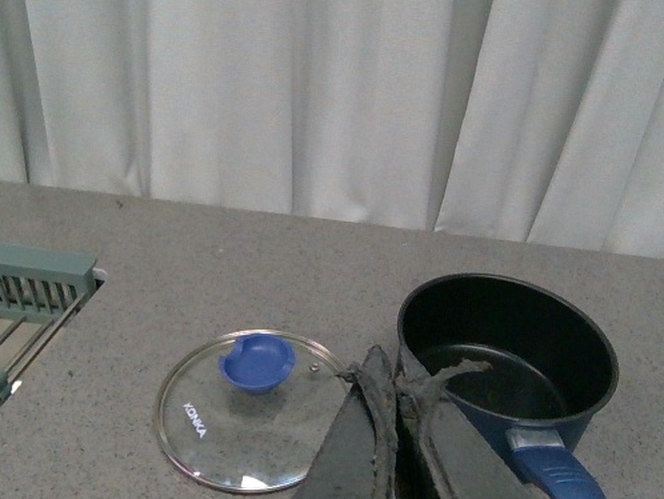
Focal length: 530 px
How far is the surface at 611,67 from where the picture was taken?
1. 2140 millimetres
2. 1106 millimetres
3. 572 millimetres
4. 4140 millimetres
3.
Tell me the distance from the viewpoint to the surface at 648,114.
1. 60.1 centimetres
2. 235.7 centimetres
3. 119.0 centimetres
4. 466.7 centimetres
1.
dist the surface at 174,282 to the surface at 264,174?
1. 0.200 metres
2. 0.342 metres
1.
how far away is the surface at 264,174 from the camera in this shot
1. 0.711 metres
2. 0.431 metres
1.
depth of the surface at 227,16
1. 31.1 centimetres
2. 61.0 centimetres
2.
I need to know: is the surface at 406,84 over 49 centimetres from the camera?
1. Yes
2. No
1.
